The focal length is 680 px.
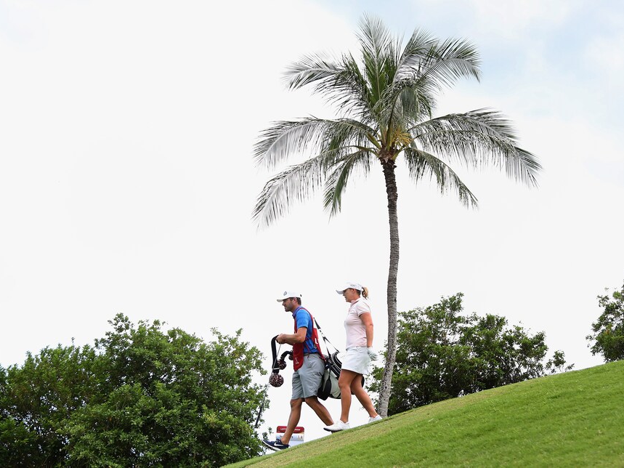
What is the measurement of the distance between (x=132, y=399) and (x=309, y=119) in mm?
10500

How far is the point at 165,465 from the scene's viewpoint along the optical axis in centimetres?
2098

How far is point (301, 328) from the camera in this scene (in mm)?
10469

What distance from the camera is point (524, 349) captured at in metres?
30.5

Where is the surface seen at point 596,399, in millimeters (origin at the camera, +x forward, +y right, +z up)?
(8275, 3438, -2000)

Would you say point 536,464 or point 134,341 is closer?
point 536,464

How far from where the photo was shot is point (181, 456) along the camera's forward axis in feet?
68.9

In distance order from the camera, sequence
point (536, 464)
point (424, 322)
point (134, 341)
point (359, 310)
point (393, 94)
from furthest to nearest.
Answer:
1. point (424, 322)
2. point (134, 341)
3. point (393, 94)
4. point (359, 310)
5. point (536, 464)

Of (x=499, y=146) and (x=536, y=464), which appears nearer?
(x=536, y=464)

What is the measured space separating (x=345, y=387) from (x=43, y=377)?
1828 centimetres

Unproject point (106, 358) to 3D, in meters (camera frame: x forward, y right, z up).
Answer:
(24.36, -7.33, -4.44)

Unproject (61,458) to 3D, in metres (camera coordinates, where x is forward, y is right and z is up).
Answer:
(24.31, -8.91, -7.97)

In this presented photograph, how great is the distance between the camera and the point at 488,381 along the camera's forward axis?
29.5 m

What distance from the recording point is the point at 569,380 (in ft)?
33.3

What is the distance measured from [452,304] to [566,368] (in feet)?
18.4

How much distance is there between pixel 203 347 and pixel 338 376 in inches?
558

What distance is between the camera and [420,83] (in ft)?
67.3

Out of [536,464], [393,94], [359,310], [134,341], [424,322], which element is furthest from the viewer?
[424,322]

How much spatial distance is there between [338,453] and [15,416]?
20.8 metres

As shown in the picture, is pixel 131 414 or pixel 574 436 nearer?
pixel 574 436

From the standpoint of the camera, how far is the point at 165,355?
23.3 metres

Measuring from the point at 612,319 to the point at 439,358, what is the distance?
9.16 m

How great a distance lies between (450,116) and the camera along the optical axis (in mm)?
20393
